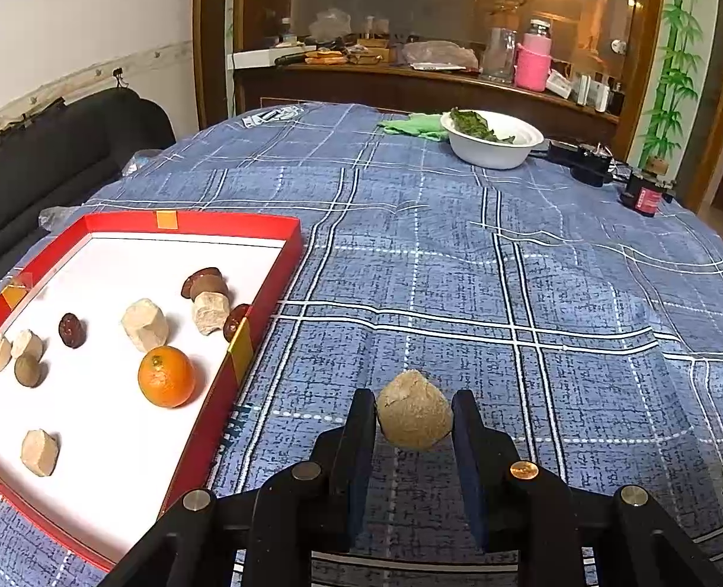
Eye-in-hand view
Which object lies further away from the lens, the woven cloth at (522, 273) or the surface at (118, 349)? woven cloth at (522, 273)
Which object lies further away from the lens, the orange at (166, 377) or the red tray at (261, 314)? red tray
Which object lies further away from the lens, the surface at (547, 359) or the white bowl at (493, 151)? white bowl at (493, 151)
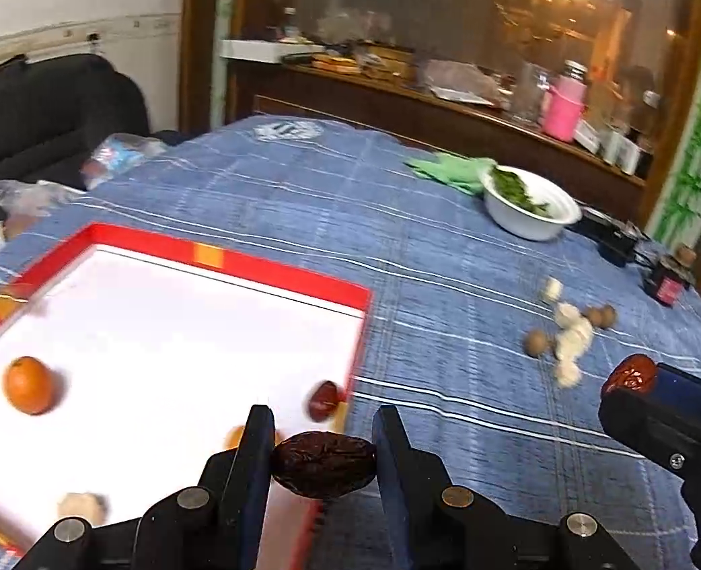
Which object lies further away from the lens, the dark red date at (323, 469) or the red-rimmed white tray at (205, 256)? red-rimmed white tray
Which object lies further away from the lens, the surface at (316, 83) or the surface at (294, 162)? surface at (316, 83)
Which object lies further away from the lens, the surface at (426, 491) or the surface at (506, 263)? surface at (506, 263)
